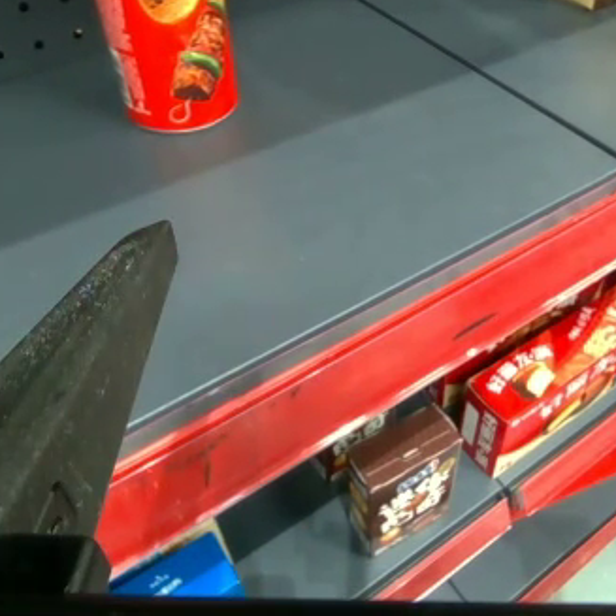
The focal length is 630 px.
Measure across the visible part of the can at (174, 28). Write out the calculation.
Physical size ≈ 6.2 cm
Edges: (105, 39), (228, 21)
Apparent size = √((228 − 105)² + (39 − 21)²) = 124 px
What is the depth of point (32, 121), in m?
0.362
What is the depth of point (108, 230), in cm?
29.7
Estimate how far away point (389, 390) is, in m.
0.271
